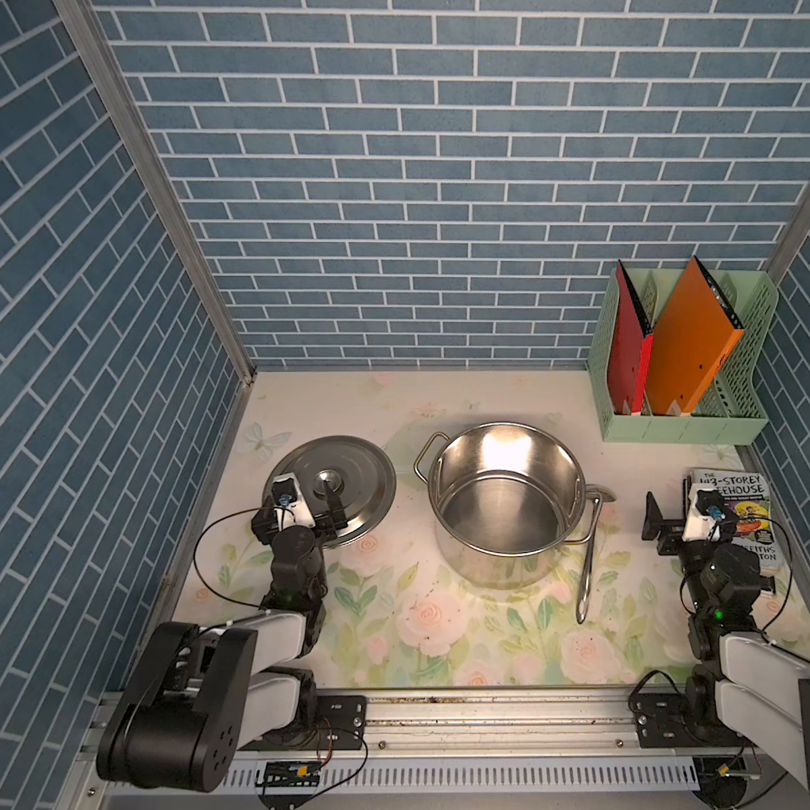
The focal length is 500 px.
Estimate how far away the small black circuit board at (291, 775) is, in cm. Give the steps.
Physical size: about 8.0 cm
Edges: (264, 775), (318, 775)
Size in the image = 318 - 264 = 54 px
Depth = focal length * physical size / size in the image = 500 * 8.0 / 54 = 74.1 cm
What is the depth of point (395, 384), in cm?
122.2
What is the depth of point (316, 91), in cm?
79.5
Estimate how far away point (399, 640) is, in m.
0.829
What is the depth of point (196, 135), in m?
0.844
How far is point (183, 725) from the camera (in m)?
0.418
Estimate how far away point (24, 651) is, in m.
0.628
